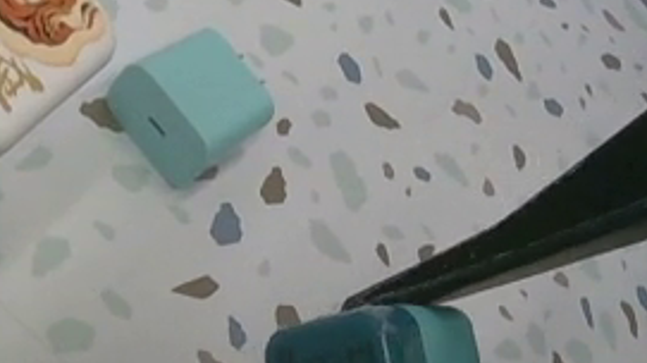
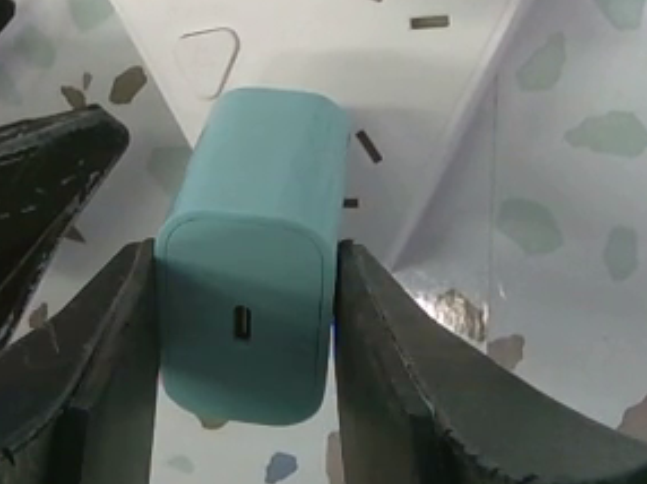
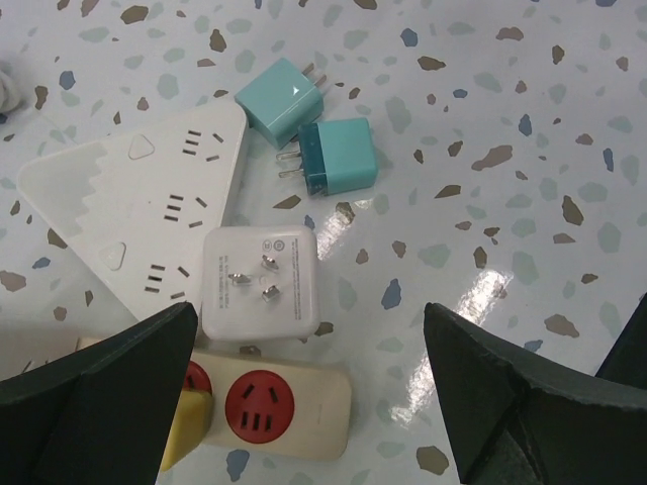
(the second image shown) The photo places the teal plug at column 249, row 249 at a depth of 13 cm.
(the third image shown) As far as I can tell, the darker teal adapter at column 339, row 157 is 24 cm from the camera.
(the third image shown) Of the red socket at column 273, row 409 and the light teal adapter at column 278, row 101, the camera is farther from the light teal adapter.
